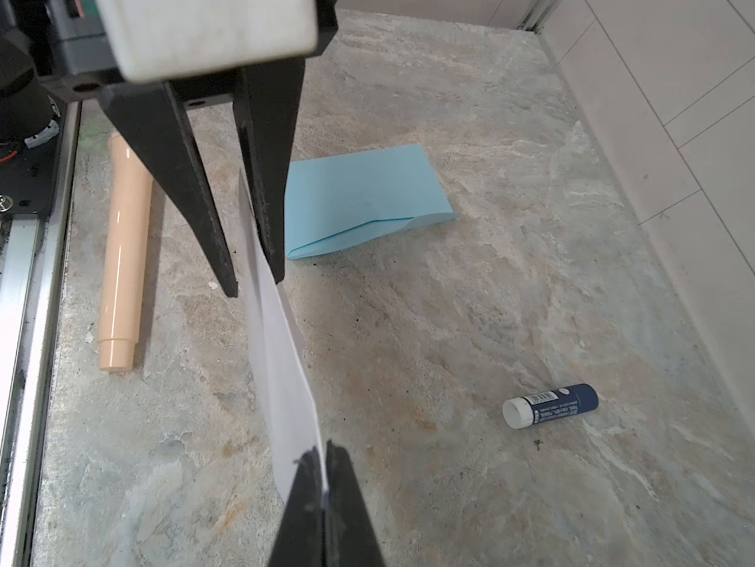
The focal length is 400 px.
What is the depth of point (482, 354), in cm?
43.0
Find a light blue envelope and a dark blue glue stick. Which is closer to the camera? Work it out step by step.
Light blue envelope: pixel (362, 195), depth ~ 48.0 cm
Dark blue glue stick: pixel (567, 401), depth ~ 40.0 cm
Compare the depths: 40.0 < 48.0
Closer: dark blue glue stick
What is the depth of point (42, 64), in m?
0.118
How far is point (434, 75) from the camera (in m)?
0.610
